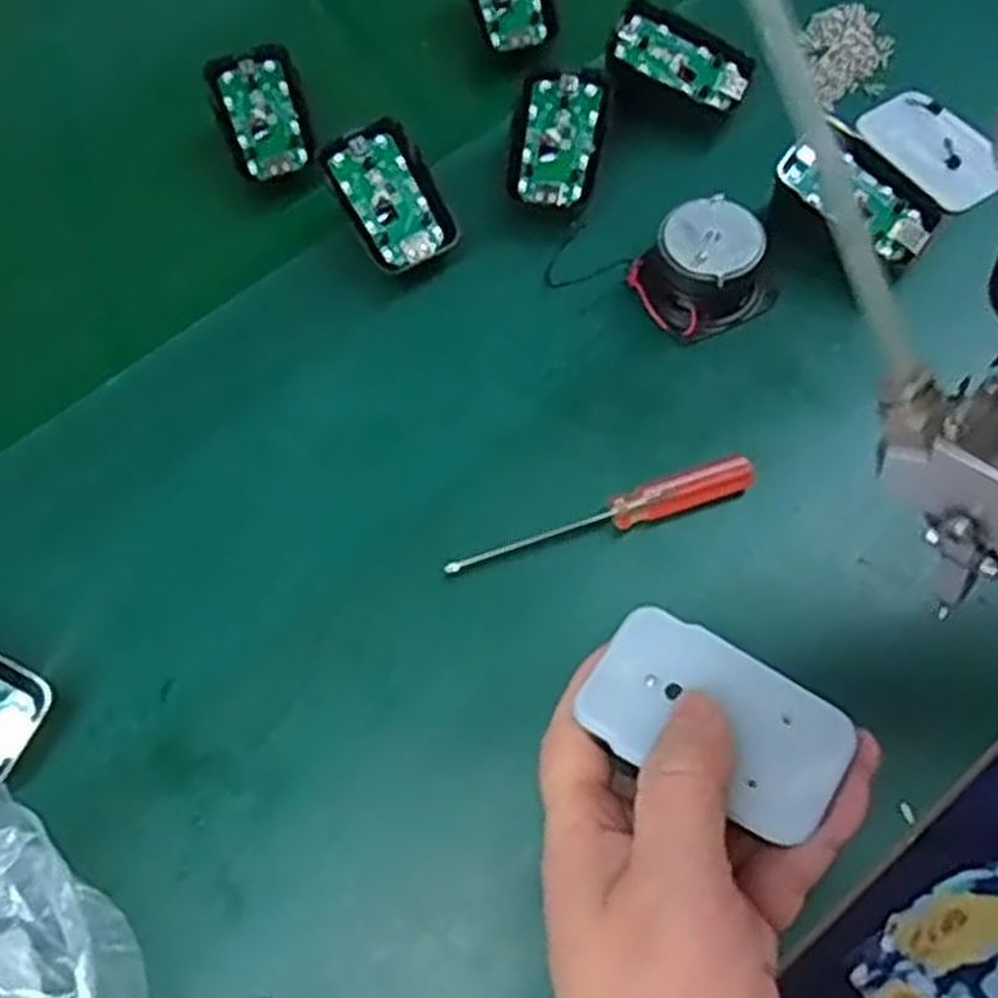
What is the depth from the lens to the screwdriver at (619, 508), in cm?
38.3
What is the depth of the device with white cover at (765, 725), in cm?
26.9
